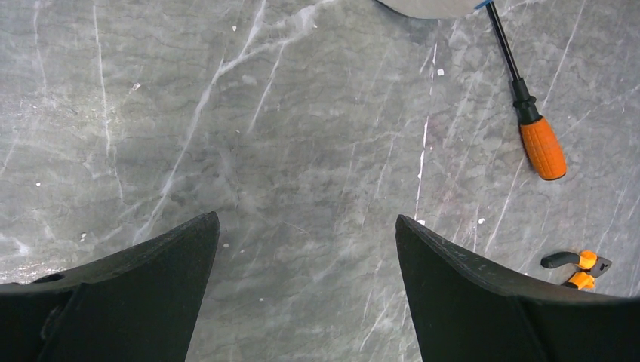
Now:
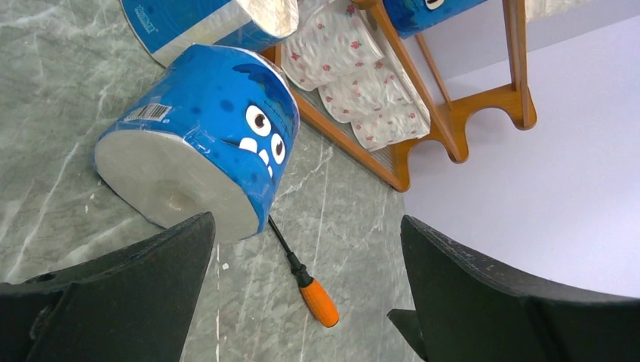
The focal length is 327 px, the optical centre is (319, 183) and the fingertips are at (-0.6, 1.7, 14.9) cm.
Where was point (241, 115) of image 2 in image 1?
out of view
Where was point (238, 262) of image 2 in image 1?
[454, 71]
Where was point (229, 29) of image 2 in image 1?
out of view
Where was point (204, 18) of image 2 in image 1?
out of view
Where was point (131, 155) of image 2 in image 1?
out of view
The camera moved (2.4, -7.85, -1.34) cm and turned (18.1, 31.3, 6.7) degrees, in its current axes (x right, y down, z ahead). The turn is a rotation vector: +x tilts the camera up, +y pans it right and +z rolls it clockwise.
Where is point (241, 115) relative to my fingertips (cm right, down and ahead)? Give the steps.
In image 1: out of view, so can't triangulate
Depth by eye ≈ 20.1 cm
Right of the camera = (x − centre x) × depth ÷ focal length = (241 − 319) × 20.1 ÷ 327 = -4.8 cm
Down from the camera = (y − centre y) × depth ÷ focal length = (115 − 183) × 20.1 ÷ 327 = -4.2 cm
Offset = (right, down, depth) − fingertips = (-4.8, -4.2, 20.1) − (-0.6, 1.7, 14.9) = (-4.2, -5.9, 5.2) cm
Between the fingers? no
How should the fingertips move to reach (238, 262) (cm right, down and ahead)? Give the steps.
In image 1: (454, 71)
Lens distortion: small
Without the rotation = (454, 71) rotated by (-18.1, -31.3, -6.7) degrees = (258, 180)
Parallax in y = 180 − 262 = -82 px
Pixels from centre = 180 − 183 = -3 px
Depth = (focal length × move down − pixels from centre × move ahead) ÷ parallax = (327 × (-7.85) − (-3) × (-1.34)) ÷ (-82) = (-2566.95 − 4.02) ÷ (-82) = -2570.97 ÷ (-82) = 31.4 cm
Right of the camera = (x − centre x) × depth ÷ focal length = (238 − 319) × 31.4 ÷ 327 = -7.8 cm
Down from the camera = (y − centre y) × depth ÷ focal length = (262 − 183) × 31.4 ÷ 327 = 7.6 cm
Offset = (right, down, depth) − fingertips = (-7.8, 7.6, 31.4) − (-0.6, 1.7, 14.9) = (-7.2, 5.9, 16.5) cm
Between the fingers? no
